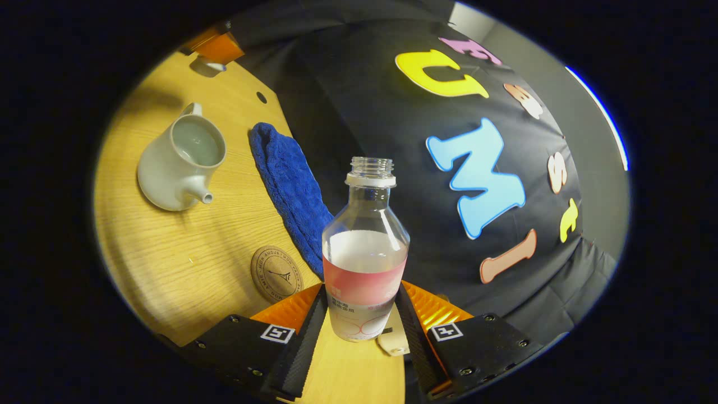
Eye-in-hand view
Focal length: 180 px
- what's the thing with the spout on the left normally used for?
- Brewing and pouring tea
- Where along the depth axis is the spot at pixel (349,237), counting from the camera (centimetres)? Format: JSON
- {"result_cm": 9.9}
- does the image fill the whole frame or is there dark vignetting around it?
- There is heavy black vignetting around a rounded fisheye view.
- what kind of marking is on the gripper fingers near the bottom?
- Black and white square fiducial-style tags
